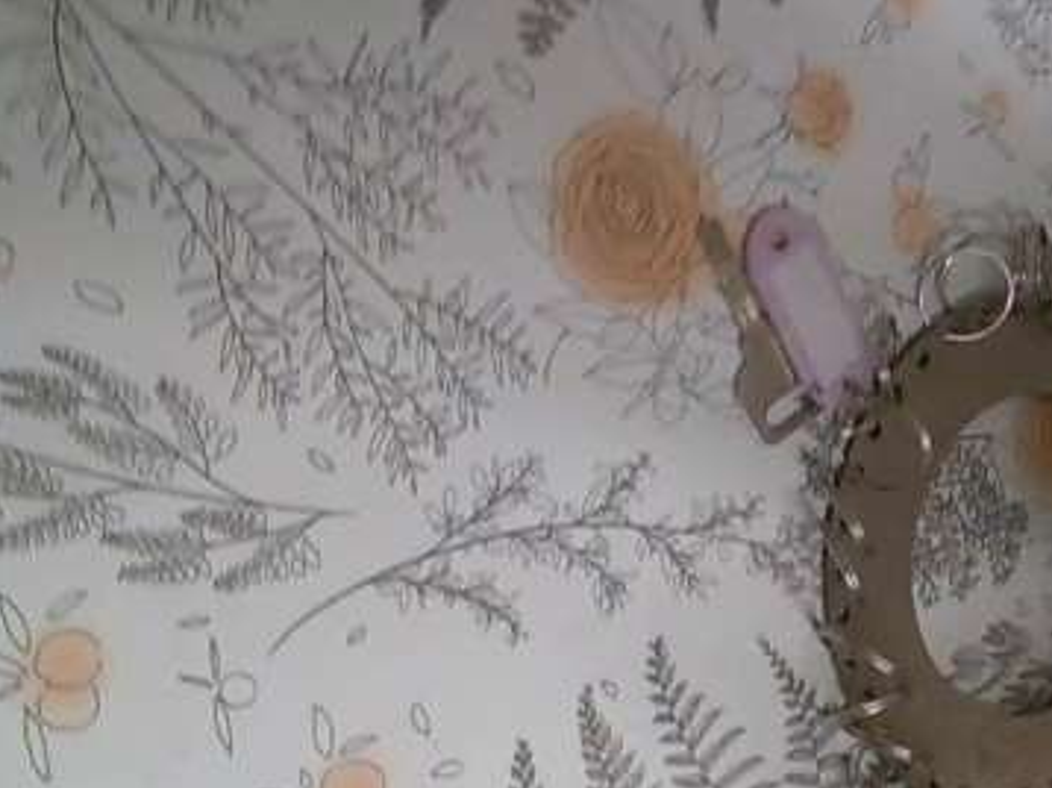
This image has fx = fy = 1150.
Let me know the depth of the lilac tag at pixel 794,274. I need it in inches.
It's 10.2 inches away.
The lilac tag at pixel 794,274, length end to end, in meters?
0.048 meters end to end.
